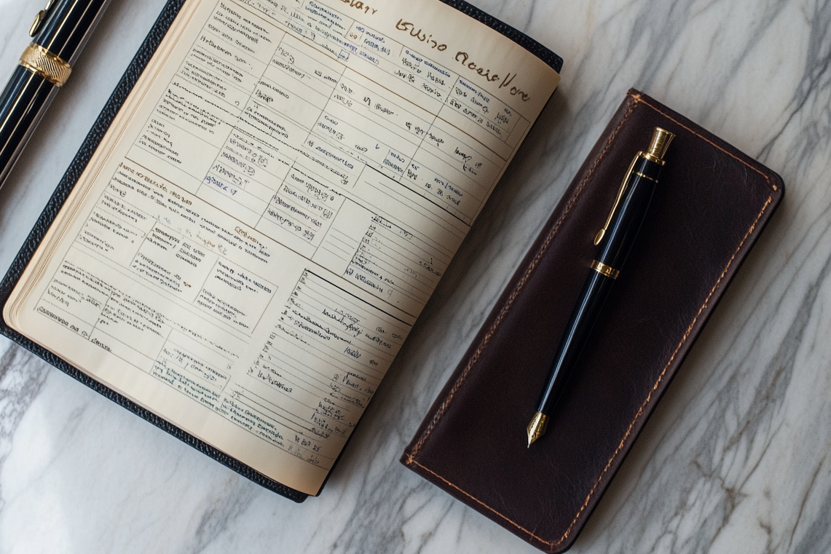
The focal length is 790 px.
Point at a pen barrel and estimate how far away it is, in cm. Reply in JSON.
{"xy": [601, 277], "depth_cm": 28.0}
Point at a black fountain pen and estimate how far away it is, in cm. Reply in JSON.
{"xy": [33, 84], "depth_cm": 29.7}
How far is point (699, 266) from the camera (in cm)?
28.6
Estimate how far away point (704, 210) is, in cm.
28.6
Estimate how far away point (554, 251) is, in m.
0.288
